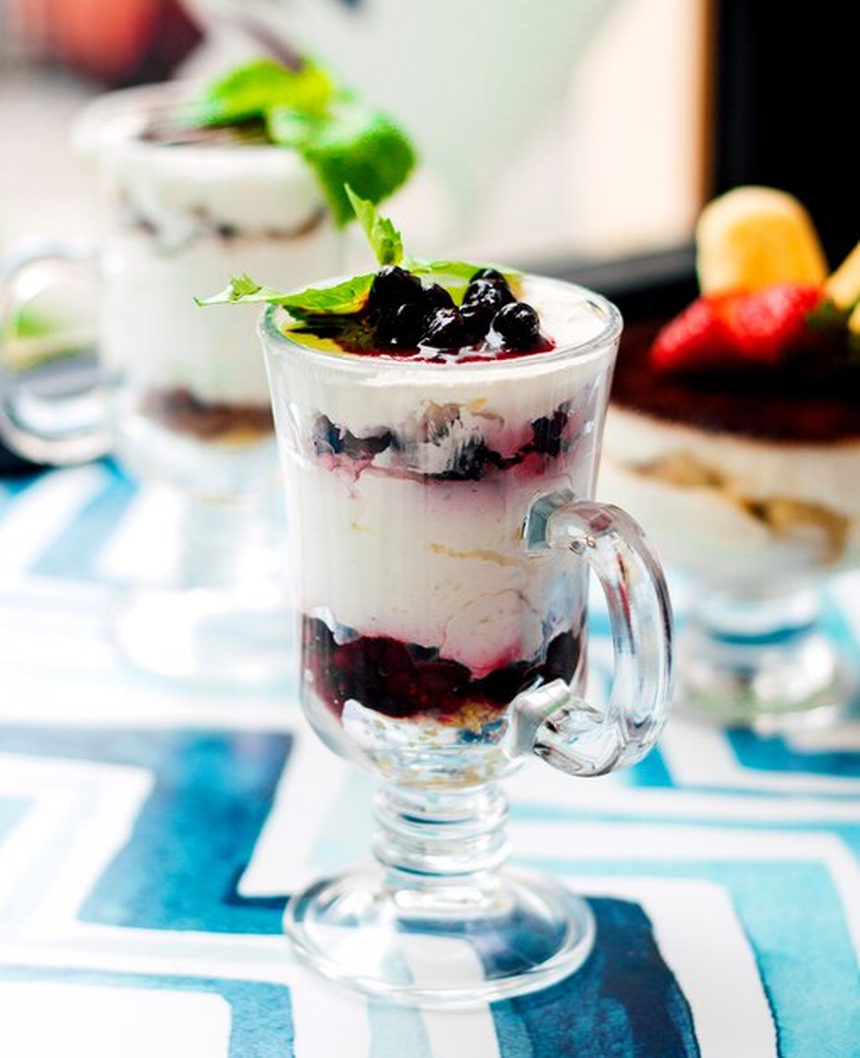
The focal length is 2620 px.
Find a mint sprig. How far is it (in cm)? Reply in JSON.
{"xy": [364, 283], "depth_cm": 52.0}
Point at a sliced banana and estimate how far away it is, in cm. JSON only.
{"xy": [757, 242], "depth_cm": 67.2}
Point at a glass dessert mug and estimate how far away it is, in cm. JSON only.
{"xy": [458, 639], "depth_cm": 51.3}
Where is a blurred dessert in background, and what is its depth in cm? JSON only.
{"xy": [217, 229], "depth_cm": 64.5}
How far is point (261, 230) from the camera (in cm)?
64.7
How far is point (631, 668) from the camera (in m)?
0.51
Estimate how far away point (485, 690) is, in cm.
51.7
